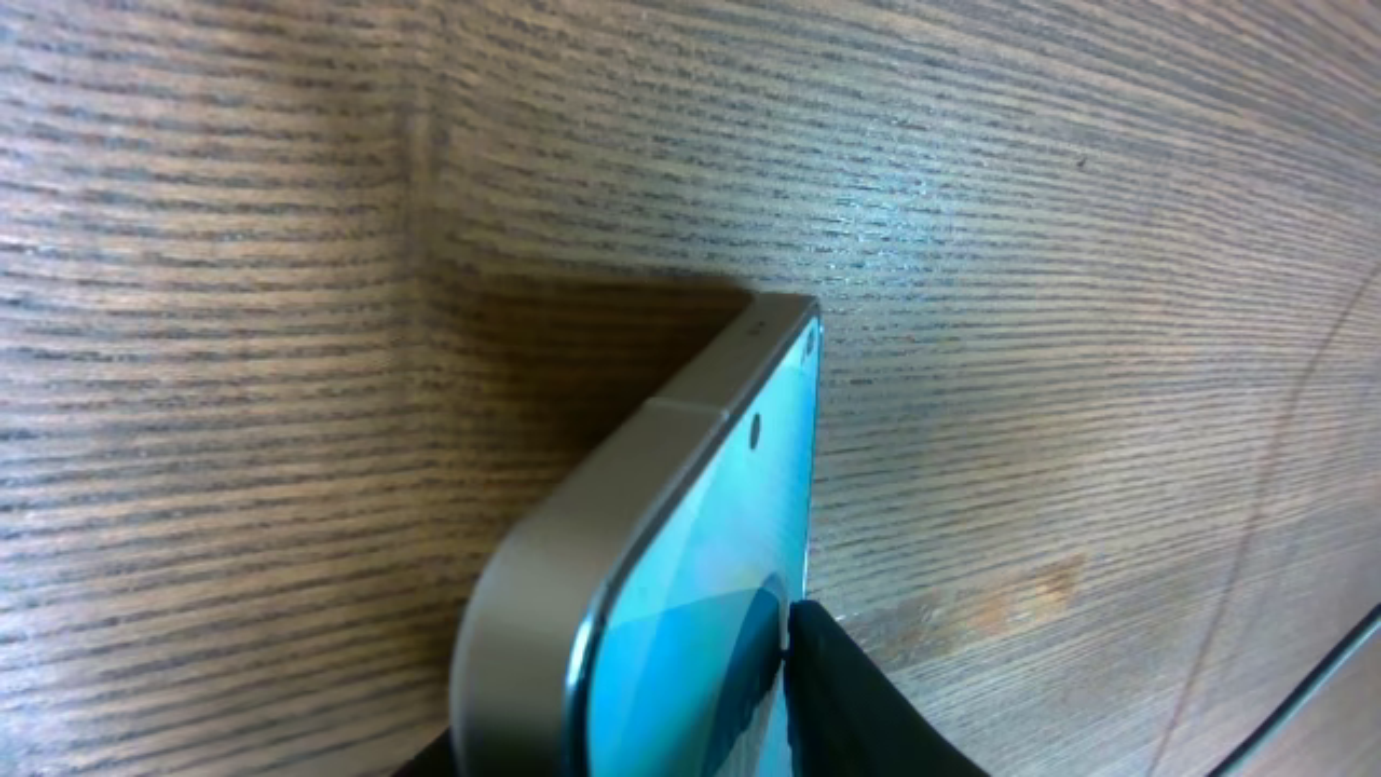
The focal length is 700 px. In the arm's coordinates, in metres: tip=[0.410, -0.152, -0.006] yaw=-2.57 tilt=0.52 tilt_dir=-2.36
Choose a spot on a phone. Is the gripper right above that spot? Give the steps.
Phone: at (620, 644)
Spot straight below the gripper: (686, 638)
Gap right in the picture ~ -0.022 m
Gap up in the picture ~ 0.029 m
Picture right, in the arm's axes = (cos(yaw), sin(yaw)) = (cos(-2.57), sin(-2.57)) = (-0.841, -0.541)
Picture up, in the arm's axes = (-sin(yaw), cos(yaw)) = (0.541, -0.841)
Move = gap right * picture right + gap up * picture up = -0.022 * (-0.841, -0.541) + 0.029 * (0.541, -0.841) = (0.034, -0.012) m
New position = tip + move = (0.410, -0.152) + (0.034, -0.012) = (0.444, -0.164) m
Length of the move = sqrt(0.034**2 + (-0.012)**2) = 0.036 m
Lined up (within 0.02 m)? 0.036 >= 0.02, so no
